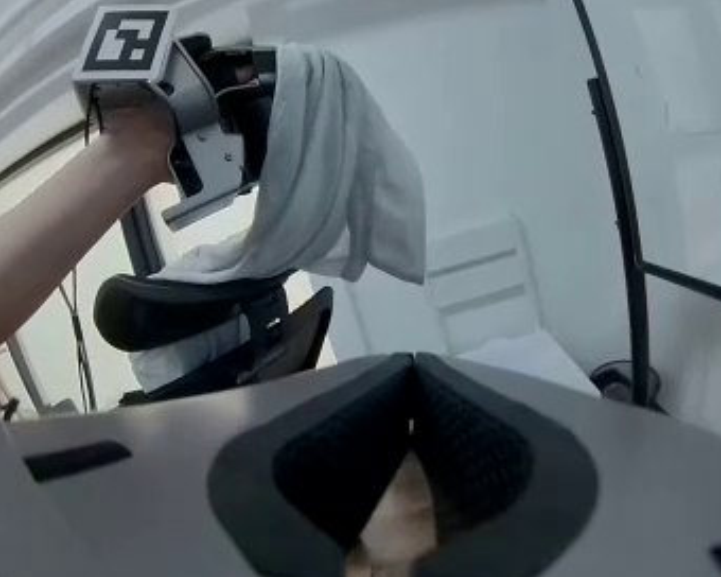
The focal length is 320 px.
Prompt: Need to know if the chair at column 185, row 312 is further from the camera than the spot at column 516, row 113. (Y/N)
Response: N

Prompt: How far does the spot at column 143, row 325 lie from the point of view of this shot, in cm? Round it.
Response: 40 centimetres

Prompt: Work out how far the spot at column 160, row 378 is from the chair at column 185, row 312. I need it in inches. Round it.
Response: 4 inches

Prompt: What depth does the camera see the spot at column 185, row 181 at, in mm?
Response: 198 millimetres

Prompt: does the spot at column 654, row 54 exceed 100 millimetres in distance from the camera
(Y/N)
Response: Y

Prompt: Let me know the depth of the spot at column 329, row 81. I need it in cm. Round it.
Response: 22 centimetres

